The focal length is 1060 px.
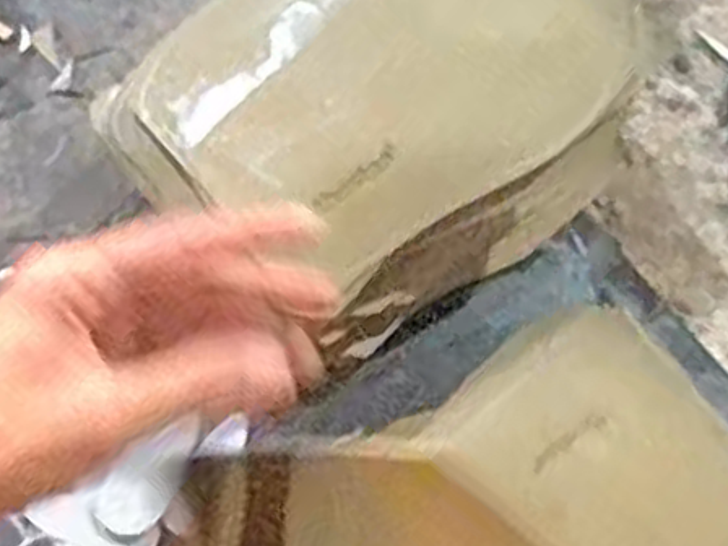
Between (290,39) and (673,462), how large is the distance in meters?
0.297

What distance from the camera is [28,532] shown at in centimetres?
54.3

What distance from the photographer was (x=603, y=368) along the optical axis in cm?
57.5

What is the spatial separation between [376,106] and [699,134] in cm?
26.1

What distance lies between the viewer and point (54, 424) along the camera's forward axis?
0.317 meters

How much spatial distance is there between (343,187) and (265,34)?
9.9cm

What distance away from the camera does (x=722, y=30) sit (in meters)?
0.715

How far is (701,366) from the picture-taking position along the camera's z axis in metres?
0.634

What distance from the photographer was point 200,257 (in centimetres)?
35.5

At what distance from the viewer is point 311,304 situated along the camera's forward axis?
0.385 m

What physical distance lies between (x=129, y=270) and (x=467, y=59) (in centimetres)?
26.8

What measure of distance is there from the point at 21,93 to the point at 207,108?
22.4cm

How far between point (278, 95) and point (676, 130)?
28.5 centimetres

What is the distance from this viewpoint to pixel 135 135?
54.4cm

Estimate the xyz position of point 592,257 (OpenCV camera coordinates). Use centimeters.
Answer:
(13.9, -1.0, 65.3)

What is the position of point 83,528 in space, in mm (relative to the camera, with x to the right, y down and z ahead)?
(-145, 131, 549)

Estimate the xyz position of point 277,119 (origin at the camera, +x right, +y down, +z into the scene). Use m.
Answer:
(-0.045, -0.079, 0.541)

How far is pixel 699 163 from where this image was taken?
68.7cm
